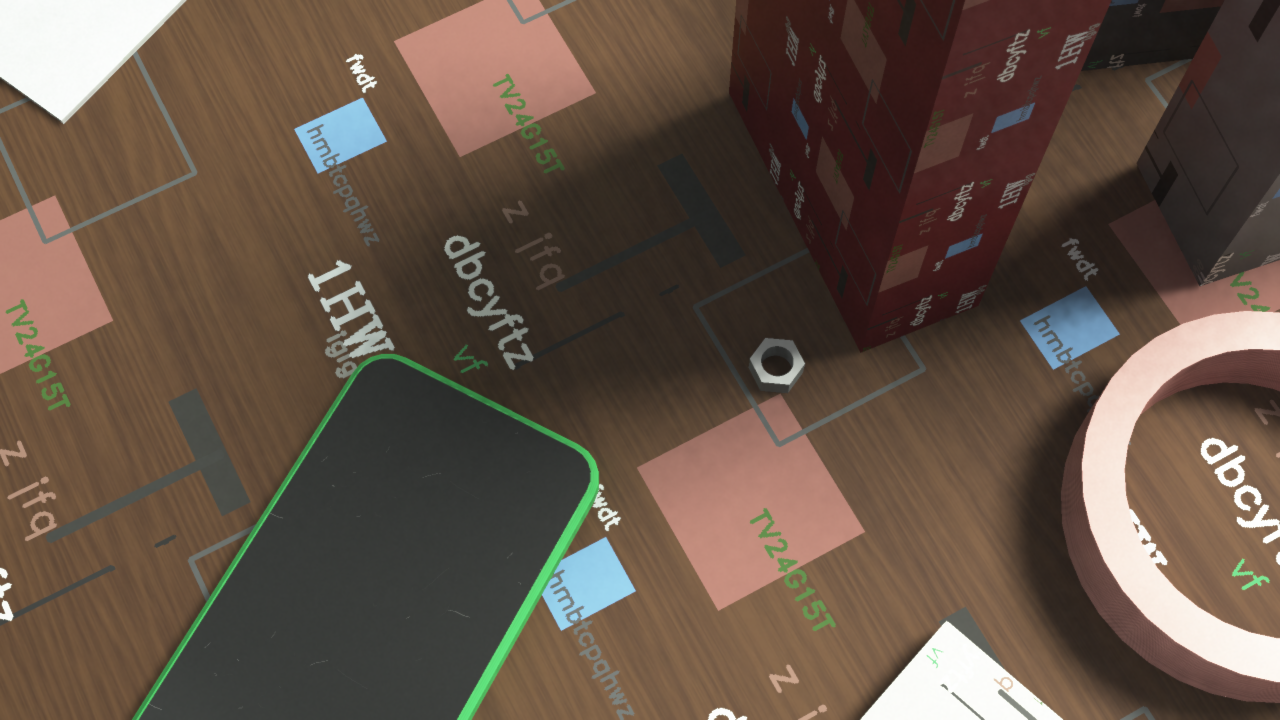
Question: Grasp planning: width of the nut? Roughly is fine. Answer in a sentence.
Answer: It's about 14 millimeters across.

